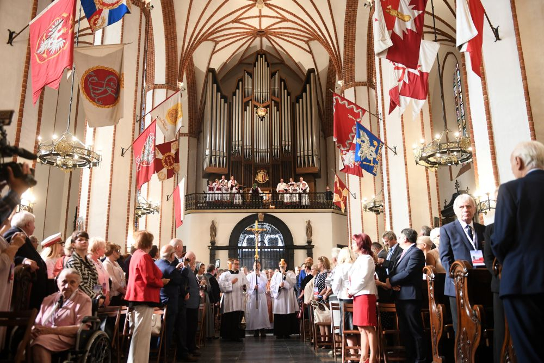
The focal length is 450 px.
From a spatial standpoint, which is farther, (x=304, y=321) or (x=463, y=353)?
(x=304, y=321)

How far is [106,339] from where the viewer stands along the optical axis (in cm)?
427

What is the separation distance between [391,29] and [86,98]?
4.79 meters

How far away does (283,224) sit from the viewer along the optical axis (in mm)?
19859

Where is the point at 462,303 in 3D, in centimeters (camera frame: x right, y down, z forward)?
(171, 110, 409)

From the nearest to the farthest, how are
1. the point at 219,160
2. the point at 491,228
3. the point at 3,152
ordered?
1. the point at 3,152
2. the point at 491,228
3. the point at 219,160

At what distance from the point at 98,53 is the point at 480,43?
18.8 ft

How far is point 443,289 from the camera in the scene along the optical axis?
197 inches

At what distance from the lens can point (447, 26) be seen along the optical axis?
51.7ft

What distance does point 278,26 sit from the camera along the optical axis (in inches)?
857

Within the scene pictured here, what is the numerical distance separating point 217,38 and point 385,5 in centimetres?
1591

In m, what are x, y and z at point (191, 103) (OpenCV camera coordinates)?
(-4.11, -3.96, 23.14)

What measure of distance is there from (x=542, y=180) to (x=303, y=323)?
7604 mm

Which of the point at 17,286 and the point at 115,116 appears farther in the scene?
the point at 115,116

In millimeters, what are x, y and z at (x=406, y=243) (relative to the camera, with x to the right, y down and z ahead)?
(1596, 735, 5391)

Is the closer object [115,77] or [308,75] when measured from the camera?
[115,77]

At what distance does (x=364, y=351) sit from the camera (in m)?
5.23

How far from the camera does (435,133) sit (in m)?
18.0

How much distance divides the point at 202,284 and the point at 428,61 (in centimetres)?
620

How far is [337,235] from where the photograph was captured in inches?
783

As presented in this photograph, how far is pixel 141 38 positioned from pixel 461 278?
10285 millimetres

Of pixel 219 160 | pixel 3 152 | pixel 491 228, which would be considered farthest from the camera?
pixel 219 160

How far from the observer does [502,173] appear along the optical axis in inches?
267
